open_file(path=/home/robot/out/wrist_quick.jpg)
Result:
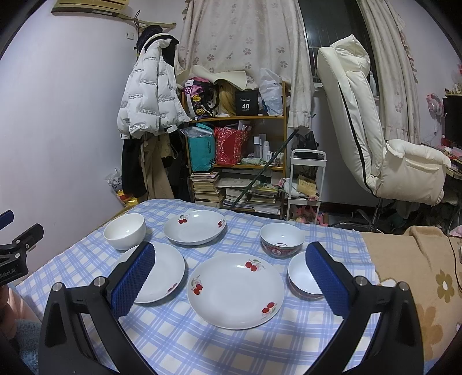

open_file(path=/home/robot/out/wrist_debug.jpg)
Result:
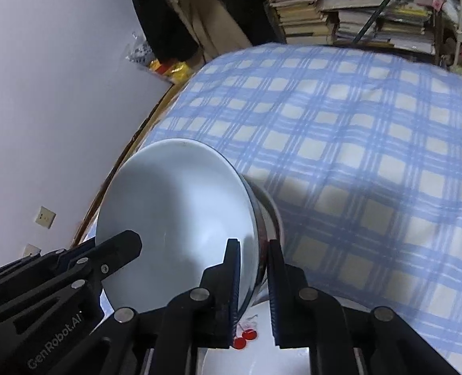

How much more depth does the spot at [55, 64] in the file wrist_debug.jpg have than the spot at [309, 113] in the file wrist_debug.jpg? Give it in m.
How much farther the spot at [55, 64] in the file wrist_debug.jpg is than the spot at [309, 113] in the file wrist_debug.jpg from the camera: 0.45 m.
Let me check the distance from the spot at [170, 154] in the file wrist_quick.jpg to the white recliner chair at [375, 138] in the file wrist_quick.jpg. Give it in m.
distance from the spot at [170, 154] in the file wrist_quick.jpg to the white recliner chair at [375, 138] in the file wrist_quick.jpg is roughly 1.28 m
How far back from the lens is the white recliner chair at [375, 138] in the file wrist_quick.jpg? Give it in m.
The camera sees the white recliner chair at [375, 138] in the file wrist_quick.jpg at a depth of 0.50 m.
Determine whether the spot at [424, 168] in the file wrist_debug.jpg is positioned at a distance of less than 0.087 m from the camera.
No.
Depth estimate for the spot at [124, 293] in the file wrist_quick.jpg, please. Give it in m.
The estimated depth of the spot at [124, 293] in the file wrist_quick.jpg from the camera is 0.06 m.
